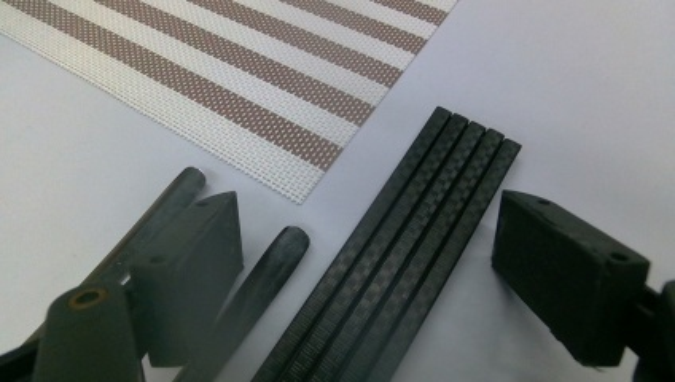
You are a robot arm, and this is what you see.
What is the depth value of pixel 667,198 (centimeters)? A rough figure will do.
11

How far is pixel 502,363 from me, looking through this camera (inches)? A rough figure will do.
3

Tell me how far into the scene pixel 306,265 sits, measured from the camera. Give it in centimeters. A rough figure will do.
10

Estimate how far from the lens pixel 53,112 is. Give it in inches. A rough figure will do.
5

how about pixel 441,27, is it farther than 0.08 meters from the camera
Yes.

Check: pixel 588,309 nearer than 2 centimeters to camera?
No.

